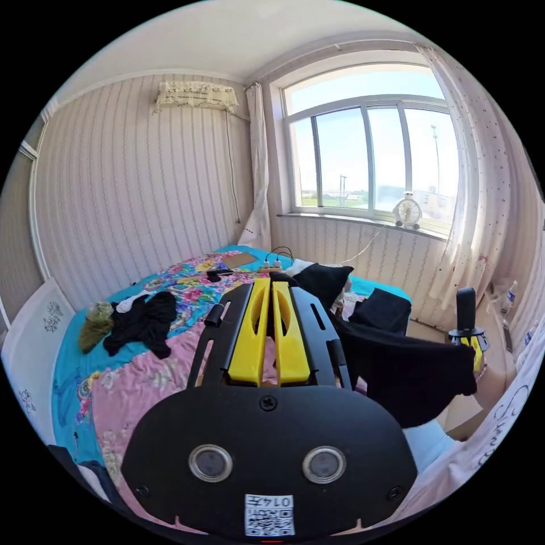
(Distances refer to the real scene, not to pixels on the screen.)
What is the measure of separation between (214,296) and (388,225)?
1477 mm

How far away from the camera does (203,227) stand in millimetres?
1709

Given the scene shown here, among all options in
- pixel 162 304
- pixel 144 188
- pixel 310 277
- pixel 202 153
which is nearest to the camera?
pixel 310 277

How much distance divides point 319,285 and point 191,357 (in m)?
0.624

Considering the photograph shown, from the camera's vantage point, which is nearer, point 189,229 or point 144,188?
point 144,188

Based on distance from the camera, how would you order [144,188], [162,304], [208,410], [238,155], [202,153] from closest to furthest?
1. [208,410]
2. [162,304]
3. [144,188]
4. [202,153]
5. [238,155]

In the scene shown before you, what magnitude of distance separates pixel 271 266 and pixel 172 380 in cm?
102.1

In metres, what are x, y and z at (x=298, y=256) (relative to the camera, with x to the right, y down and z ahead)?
(0.311, -0.282, 2.013)

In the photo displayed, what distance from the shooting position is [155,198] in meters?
1.215

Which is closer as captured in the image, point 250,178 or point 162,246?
point 162,246

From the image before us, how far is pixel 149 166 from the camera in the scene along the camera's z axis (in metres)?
1.035

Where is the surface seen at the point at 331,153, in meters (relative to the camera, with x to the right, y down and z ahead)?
(0.617, -1.342, 1.347)

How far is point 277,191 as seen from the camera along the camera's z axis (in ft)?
5.937

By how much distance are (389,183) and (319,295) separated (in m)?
1.413

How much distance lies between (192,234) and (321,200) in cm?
153.5

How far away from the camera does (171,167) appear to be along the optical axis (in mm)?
1205

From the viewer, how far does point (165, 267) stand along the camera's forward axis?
4.986ft

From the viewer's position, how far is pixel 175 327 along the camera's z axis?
2.500 feet

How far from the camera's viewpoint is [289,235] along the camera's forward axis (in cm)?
198.7

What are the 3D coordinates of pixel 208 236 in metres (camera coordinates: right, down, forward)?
(-0.795, -0.502, 1.783)

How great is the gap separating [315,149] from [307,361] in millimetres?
2066

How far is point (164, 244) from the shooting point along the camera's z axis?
56.91 inches

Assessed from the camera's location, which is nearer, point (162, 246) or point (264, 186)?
point (162, 246)
